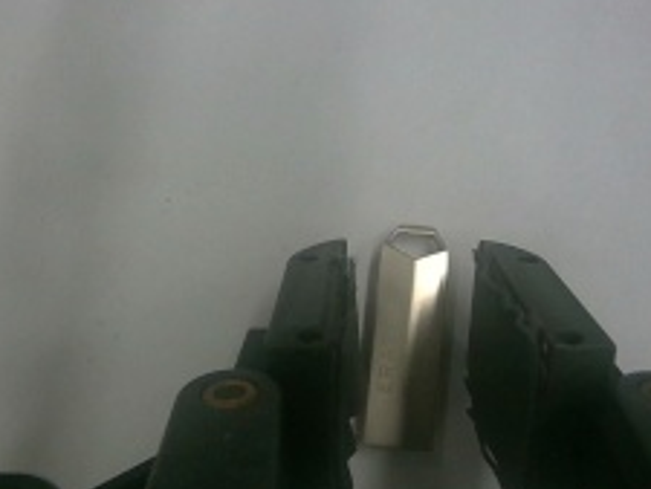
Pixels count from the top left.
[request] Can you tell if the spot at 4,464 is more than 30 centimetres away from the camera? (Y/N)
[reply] N
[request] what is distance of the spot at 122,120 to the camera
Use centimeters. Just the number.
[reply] 12.4
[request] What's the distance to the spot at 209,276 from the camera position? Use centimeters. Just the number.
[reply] 11.5
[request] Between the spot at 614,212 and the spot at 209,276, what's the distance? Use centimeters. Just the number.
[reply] 7.5
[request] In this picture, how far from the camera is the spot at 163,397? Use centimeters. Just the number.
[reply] 11.0
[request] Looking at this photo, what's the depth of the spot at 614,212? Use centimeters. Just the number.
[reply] 11.2
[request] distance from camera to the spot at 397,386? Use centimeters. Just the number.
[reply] 10.4
